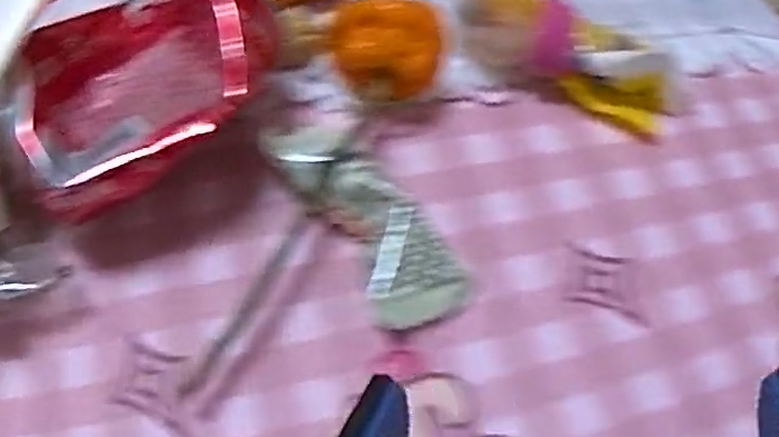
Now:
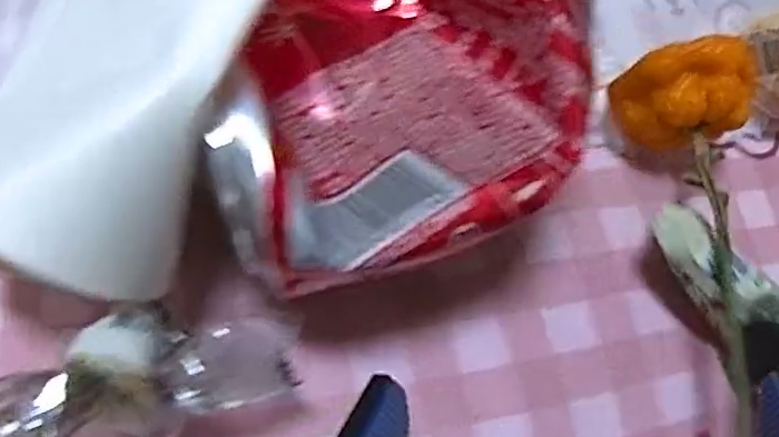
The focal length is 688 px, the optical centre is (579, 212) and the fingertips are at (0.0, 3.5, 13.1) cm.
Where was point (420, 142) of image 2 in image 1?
[140, 109]
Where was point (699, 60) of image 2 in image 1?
[367, 16]
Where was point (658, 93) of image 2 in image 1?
[340, 50]
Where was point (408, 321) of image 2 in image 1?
[166, 248]
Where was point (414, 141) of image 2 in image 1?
[137, 109]
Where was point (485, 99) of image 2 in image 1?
[190, 77]
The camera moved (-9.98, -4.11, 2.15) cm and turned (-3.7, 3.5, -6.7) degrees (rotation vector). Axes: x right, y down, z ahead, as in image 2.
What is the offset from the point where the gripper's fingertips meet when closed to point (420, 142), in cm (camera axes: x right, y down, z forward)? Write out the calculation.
In image 1: (140, 109)
Lens distortion: too large to triangulate
Depth ≈ 13.7 cm
Right of the camera = (x - centre x) · depth / focal length = (420 - 579) · 13.7 / 688 = -3.2 cm
Down from the camera = (y - centre y) · depth / focal length = (142 - 212) · 13.7 / 688 = -1.4 cm
Offset = (right, down, depth) - fingertips = (-3.2, -1.4, 13.7) - (0.0, 3.5, 13.1) = (-3.2, -4.9, 0.6) cm
Between the fingers? no
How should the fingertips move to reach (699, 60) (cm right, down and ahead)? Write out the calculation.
In image 1: (367, 16)
Lens distortion: large, but it has little effect on this depth
Corrected for the turn = (367, 16) rotated by (3.7, -3.5, 6.7) degrees = (343, -65)
Parallax in x = 343 - 699 = -356 px
Pixels from centre = 343 - 579 = -236 px
Depth = (focal length · move right - pixels from centre · move ahead) / parallax = (688 · (-9.98) - (-236) · 2.15) / (-356) = (-6866.24 - (-507.4)) / (-356) = -6358.84 / (-356) = 17.9 cm
Right of the camera ≈ 3.2 cm
Down from the camera ≈ -4.1 cm
Offset = (right, down, depth) - fingertips = (3.2, -4.1, 17.9) - (0.0, 3.5, 13.1) = (3.2, -7.6, 4.8) cm
Between the fingers? no
